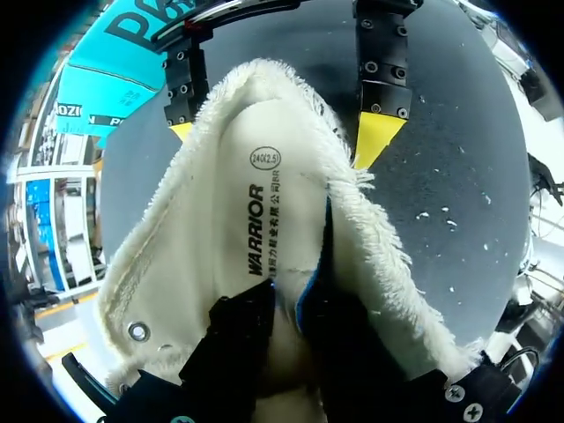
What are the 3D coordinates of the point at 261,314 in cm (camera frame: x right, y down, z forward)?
(-1.1, 4.3, 7.3)

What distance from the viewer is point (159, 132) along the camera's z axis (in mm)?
145

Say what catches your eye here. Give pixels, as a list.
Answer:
- shoe [203, 229]
- printed insole [263, 203]

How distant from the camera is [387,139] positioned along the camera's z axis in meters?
0.064

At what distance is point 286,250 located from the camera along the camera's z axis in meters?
0.095

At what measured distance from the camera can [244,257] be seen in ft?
0.331

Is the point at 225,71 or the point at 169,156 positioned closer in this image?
the point at 225,71

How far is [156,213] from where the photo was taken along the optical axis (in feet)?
0.201

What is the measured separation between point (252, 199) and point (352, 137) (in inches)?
2.52

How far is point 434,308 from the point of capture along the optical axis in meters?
0.080

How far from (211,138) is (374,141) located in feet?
0.243

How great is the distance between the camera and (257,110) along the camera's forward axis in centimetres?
8.5

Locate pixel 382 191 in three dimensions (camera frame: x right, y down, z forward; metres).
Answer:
(0.051, -0.013, 0.089)

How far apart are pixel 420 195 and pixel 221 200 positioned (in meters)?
0.108

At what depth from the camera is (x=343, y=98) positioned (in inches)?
3.55

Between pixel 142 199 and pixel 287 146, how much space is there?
18.3 cm

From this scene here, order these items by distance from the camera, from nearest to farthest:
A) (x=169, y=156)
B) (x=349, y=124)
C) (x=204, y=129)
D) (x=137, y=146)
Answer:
(x=204, y=129)
(x=349, y=124)
(x=169, y=156)
(x=137, y=146)

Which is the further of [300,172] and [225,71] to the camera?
[225,71]
